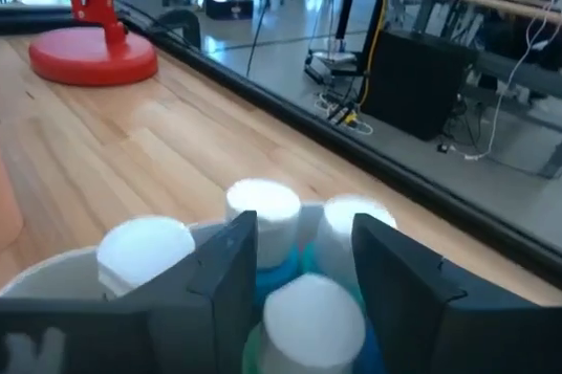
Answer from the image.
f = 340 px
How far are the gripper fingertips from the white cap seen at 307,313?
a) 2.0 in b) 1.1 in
b) 1.1 in

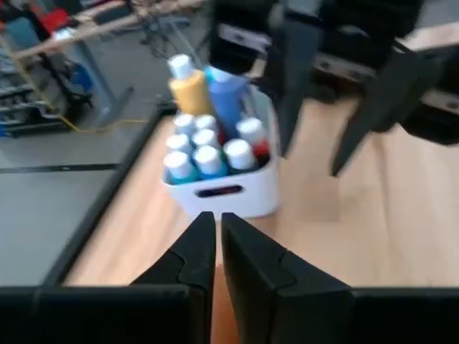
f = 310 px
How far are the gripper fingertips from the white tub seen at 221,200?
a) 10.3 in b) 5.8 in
a) 10.3 in

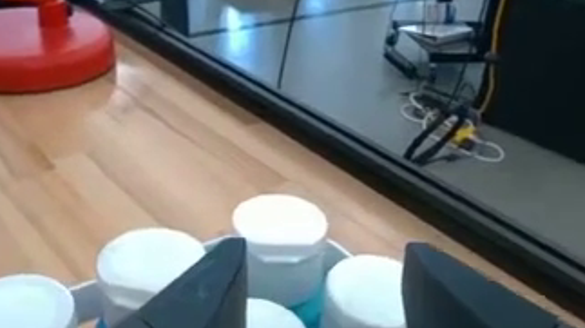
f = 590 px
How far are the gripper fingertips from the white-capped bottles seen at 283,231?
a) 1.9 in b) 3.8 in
a) 1.9 in

